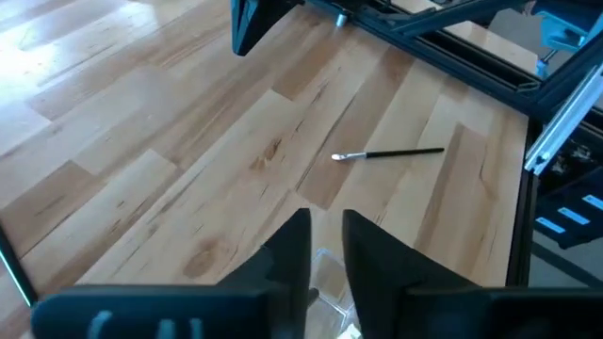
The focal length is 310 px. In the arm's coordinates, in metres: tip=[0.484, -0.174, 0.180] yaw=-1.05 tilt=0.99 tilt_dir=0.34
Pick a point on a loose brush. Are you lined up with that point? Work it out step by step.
Loose brush: pixel (388, 153)
Going straight down, the gripper lands at: (261, 315)
Gap right in the image ~ 0.129 m
Gap up in the image ~ 0.174 m
Image right, in the arm's axes = (cos(yaw), sin(yaw)) = (cos(-1.05), sin(-1.05)) = (0.498, -0.867)
Image up, in the arm's axes = (-sin(yaw), cos(yaw)) = (0.867, 0.498)
Move = gap right * image right + gap up * image up = 0.129 * (0.498, -0.867) + 0.174 * (0.867, 0.498) = (0.215, -0.025) m
Target = tip + move = (0.484, -0.174) + (0.215, -0.025) = (0.699, -0.199) m
Length of the move = sqrt(0.215**2 + (-0.025)**2) = 0.216 m
Lined up (within 0.02 m)? 0.216 >= 0.02, so no
